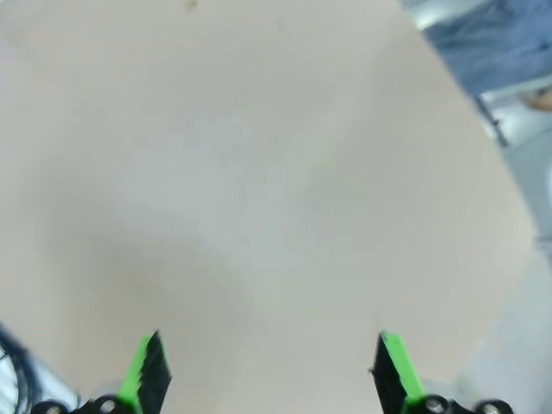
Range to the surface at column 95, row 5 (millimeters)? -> 319 mm.
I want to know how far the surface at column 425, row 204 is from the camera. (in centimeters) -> 44.7 cm.
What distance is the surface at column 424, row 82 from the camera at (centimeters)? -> 45.2 cm.
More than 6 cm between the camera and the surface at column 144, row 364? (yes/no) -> Yes.
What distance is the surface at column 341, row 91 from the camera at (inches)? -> 16.1 in.
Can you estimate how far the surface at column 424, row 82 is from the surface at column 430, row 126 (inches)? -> 2.3 in.
